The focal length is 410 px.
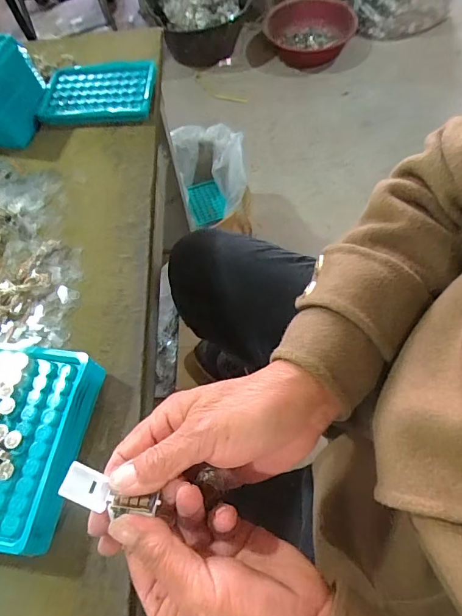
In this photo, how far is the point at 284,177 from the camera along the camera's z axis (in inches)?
54.09

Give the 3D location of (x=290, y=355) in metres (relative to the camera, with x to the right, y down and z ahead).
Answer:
(0.036, 0.029, 0.246)

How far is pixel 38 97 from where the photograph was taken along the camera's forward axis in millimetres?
478

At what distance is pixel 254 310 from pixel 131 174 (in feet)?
0.660

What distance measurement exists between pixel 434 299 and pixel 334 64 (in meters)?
1.672

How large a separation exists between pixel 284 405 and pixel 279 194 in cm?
118.6

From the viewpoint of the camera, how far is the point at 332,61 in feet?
5.263

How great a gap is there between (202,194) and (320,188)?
445mm

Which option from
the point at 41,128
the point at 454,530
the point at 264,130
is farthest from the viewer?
the point at 264,130

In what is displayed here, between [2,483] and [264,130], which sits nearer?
[2,483]

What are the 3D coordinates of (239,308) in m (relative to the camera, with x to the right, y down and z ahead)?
(0.010, 0.001, 0.480)

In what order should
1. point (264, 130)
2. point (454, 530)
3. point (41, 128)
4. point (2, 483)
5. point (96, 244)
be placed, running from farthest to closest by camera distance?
point (264, 130)
point (41, 128)
point (96, 244)
point (2, 483)
point (454, 530)

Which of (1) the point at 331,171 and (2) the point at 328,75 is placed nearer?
(1) the point at 331,171

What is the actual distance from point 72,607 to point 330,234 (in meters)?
1.147

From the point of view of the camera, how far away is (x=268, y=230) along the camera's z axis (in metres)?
1.283

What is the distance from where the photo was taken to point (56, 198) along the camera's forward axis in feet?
1.404

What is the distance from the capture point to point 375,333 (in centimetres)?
25.3

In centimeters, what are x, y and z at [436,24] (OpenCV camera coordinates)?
(80.3, -110.8, 161.2)

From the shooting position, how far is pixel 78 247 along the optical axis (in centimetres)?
39.7

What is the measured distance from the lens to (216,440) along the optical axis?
0.728ft

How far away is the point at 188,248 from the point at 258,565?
0.342 meters

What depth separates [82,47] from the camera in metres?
0.577

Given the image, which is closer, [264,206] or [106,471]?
[106,471]
